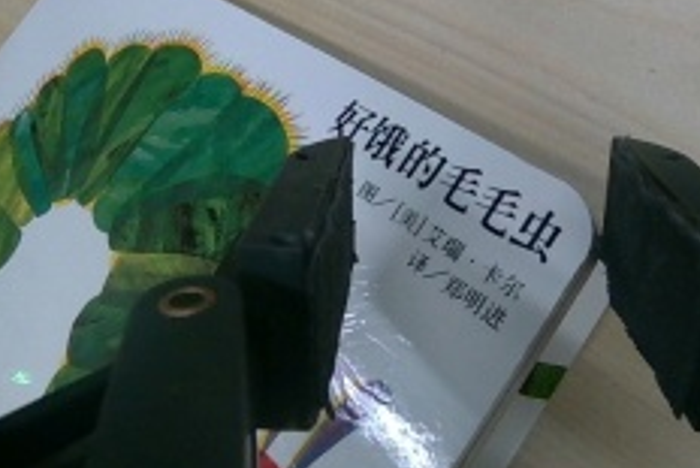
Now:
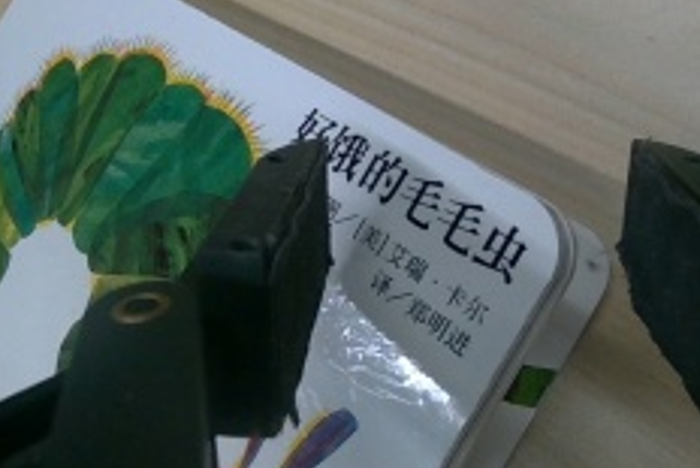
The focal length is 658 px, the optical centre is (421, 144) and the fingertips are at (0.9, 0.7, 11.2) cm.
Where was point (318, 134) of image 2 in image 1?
[357, 124]
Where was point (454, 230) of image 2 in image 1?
[491, 214]
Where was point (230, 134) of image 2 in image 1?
[266, 121]
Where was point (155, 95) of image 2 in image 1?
[188, 83]
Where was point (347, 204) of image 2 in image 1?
[385, 188]
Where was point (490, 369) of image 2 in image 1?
[525, 341]
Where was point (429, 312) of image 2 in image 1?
[466, 289]
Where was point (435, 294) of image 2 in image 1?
[472, 272]
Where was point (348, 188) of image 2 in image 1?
[386, 174]
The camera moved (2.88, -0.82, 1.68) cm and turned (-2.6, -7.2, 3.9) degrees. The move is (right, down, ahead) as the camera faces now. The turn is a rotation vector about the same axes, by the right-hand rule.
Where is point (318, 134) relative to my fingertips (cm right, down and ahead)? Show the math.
Match in image 1: (357, 124)
Lens distortion: small
With the camera's turn undone = (357, 124) rotated by (2.6, 7.2, -3.9) degrees = (438, 96)
Disparity in x = 438 − 318 = 120 px
Pixels from centre = 438 − 421 = 17 px
Depth = (focal length × move right − pixels from centre × move ahead) ÷ disparity = (658 × 2.88 − 17 × 1.68) ÷ 120 = (1895.04 − 28.56) ÷ 120 = 1866.48 ÷ 120 = 15.6 cm
Right of the camera = (x − centre x) × depth ÷ focal length = (318 − 421) × 15.6 ÷ 658 = -2.4 cm
Down from the camera = (y − centre y) × depth ÷ focal length = (134 − 144) × 15.6 ÷ 658 = -0.2 cm
Offset = (right, down, depth) − fingertips = (-2.4, -0.2, 15.6) − (0.9, 0.7, 11.2) = (-3.3, -0.9, 4.4) cm
Would the fingertips close on that exact spot? no
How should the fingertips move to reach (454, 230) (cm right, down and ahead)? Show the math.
Match in image 1: (491, 214)
Lens distortion: small
With the camera's turn undone = (491, 214) rotated by (2.6, 7.2, -3.9) degrees = (579, 177)
Disparity in x = 579 − 454 = 125 px
Pixels from centre = 579 − 421 = 158 px
Depth = (focal length × move right − pixels from centre × move ahead) ÷ disparity = (658 × 2.88 − 158 × 1.68) ÷ 125 = (1895.04 − 265.44) ÷ 125 = 1629.6 ÷ 125 = 13.0 cm
Right of the camera = (x − centre x) × depth ÷ focal length = (454 − 421) × 13.0 ÷ 658 = 0.7 cm
Down from the camera = (y − centre y) × depth ÷ focal length = (230 − 144) × 13.0 ÷ 658 = 1.7 cm
Offset = (right, down, depth) − fingertips = (0.7, 1.7, 13.0) − (0.9, 0.7, 11.2) = (-0.2, 1.0, 1.8) cm
Would the fingertips close on that exact spot? maybe
